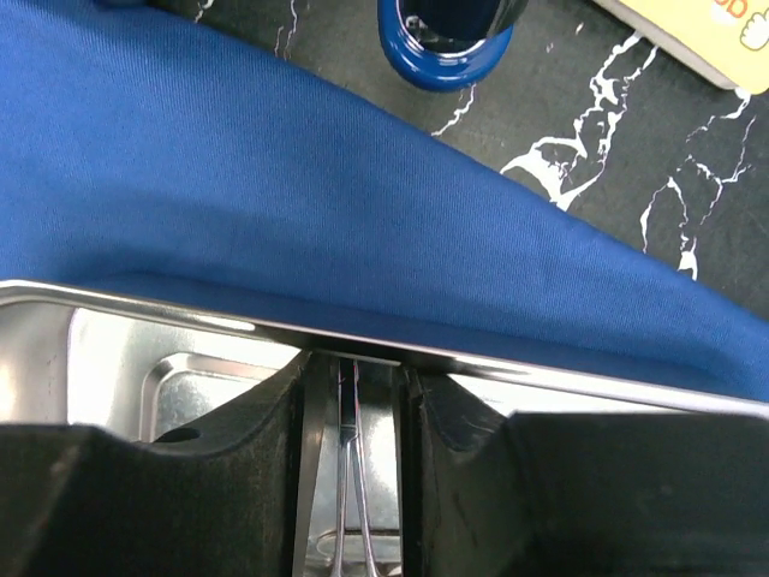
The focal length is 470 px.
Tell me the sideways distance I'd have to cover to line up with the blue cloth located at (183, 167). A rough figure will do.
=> 49 millimetres to the left
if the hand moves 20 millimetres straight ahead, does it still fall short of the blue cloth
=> Yes
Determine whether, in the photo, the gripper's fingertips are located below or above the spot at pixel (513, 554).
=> Above
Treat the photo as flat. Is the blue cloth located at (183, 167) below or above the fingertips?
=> Above
